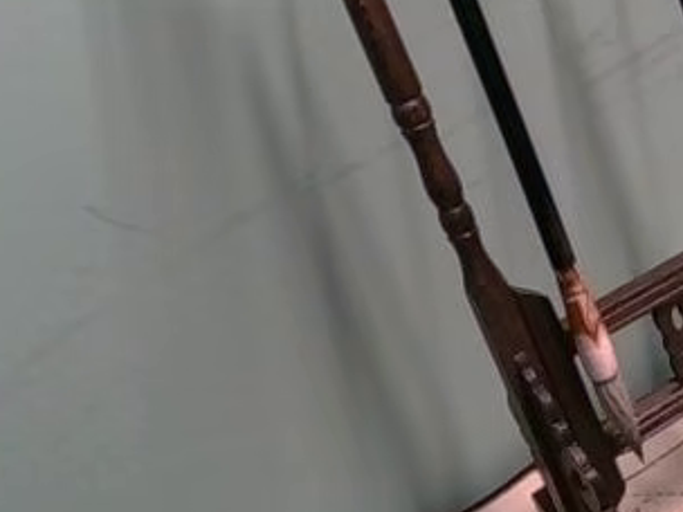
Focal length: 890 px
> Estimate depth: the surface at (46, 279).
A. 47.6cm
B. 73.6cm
A.
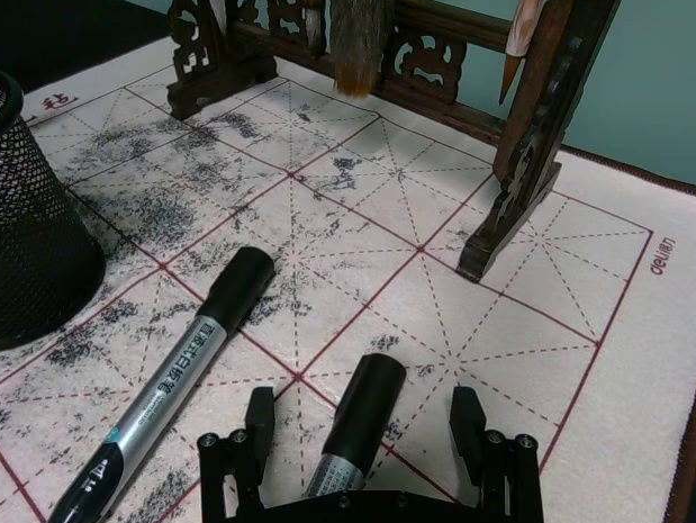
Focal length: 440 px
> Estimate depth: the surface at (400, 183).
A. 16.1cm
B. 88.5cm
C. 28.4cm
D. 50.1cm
C.
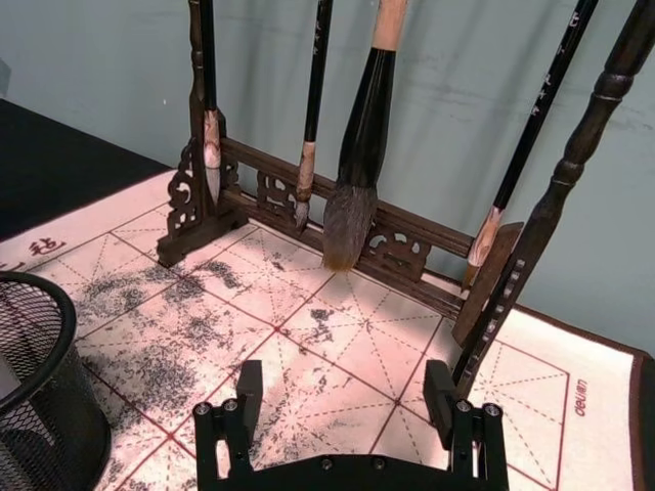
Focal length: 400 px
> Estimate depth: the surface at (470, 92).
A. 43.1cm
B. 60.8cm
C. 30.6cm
C.
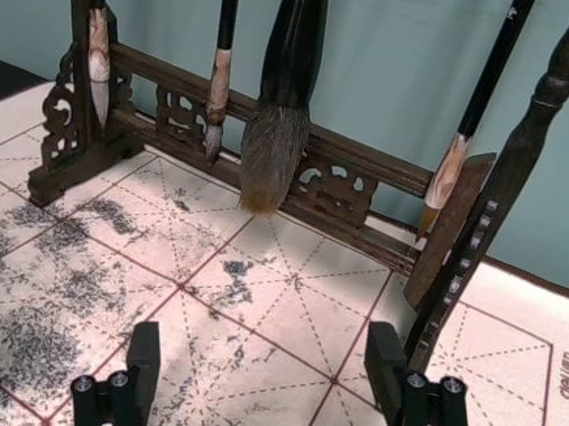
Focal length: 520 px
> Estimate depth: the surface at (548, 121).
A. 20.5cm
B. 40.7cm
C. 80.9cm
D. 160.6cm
A.
